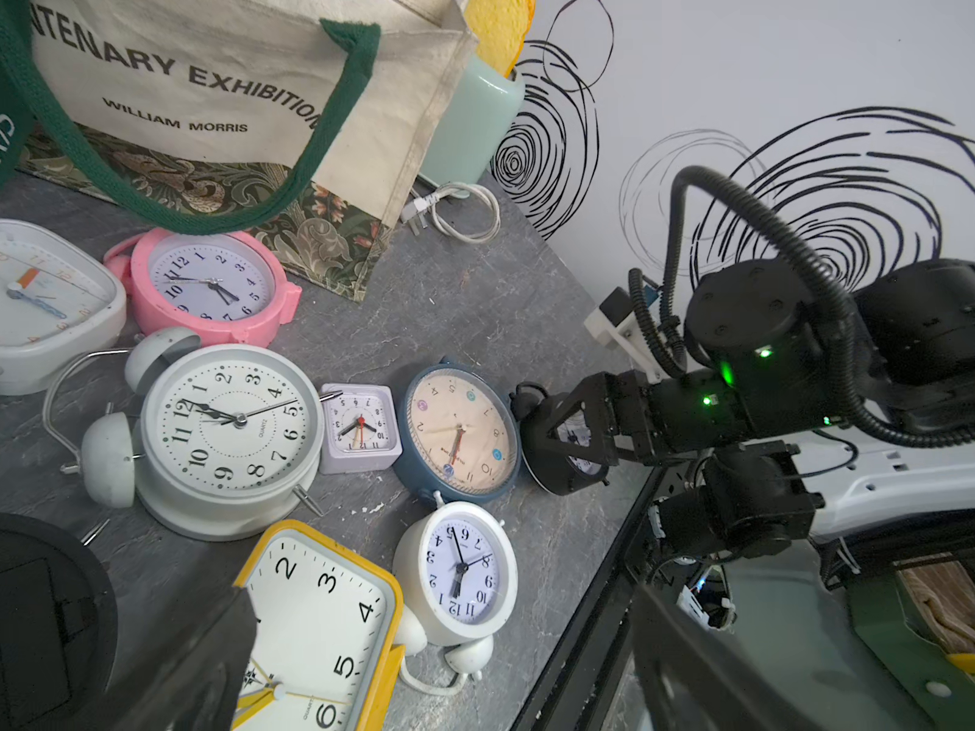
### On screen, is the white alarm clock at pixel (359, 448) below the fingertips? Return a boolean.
false

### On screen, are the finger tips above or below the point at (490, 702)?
above

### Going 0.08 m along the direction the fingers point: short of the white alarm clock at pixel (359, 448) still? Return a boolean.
true

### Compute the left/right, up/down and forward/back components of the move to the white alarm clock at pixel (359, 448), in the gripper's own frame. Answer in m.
0.064 m to the left / 0.104 m down / 0.193 m forward

